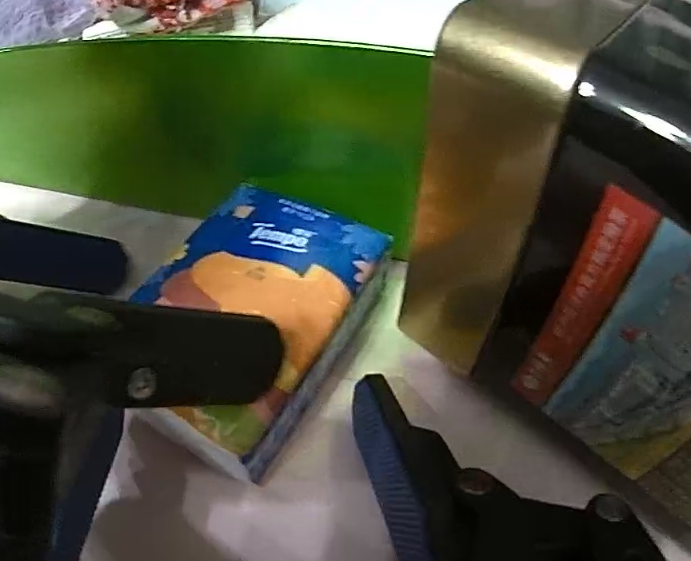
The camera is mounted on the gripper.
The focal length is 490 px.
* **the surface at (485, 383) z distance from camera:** 11.6 cm
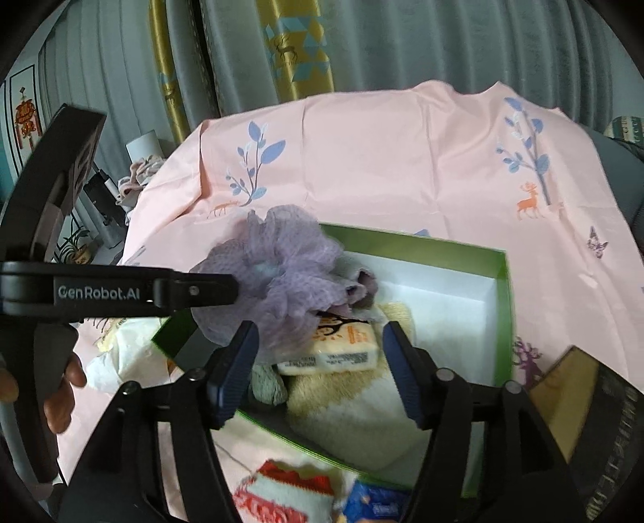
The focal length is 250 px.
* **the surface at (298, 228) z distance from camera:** 18.0 cm
